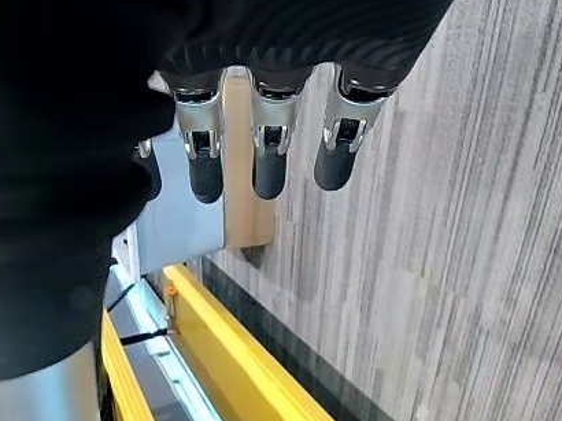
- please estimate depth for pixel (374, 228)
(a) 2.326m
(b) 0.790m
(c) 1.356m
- (b)
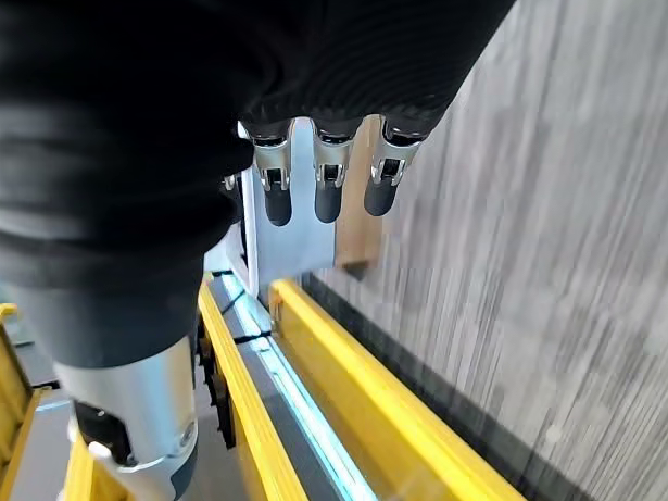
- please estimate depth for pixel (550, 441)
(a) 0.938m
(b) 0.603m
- (b)
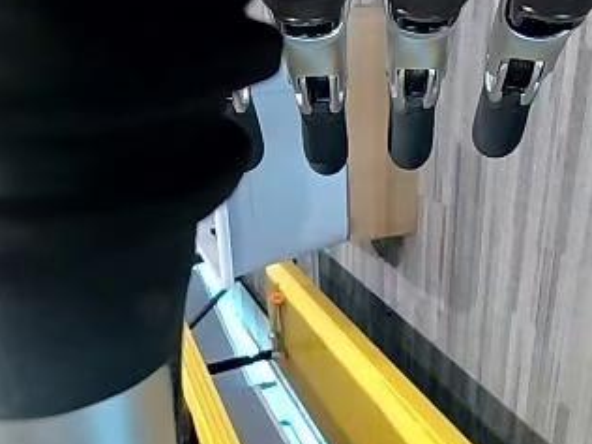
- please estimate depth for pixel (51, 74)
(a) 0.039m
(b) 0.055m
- (b)
